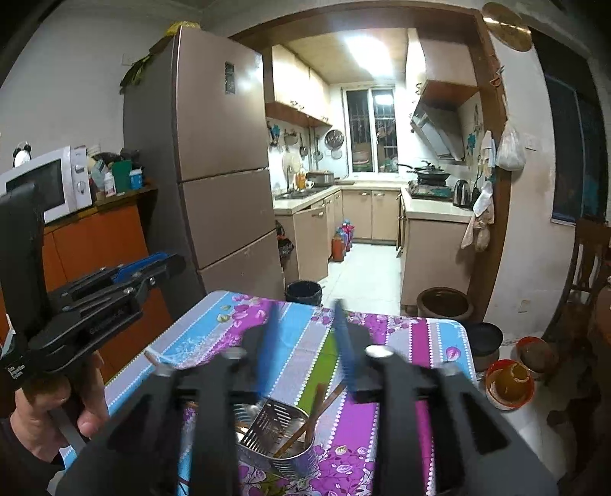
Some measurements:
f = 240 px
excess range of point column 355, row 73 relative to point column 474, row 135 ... 4 ft
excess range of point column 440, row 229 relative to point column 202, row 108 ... 2 ft
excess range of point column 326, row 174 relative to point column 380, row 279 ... 2 ft
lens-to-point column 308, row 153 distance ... 10 ft
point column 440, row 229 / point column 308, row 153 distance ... 8 ft
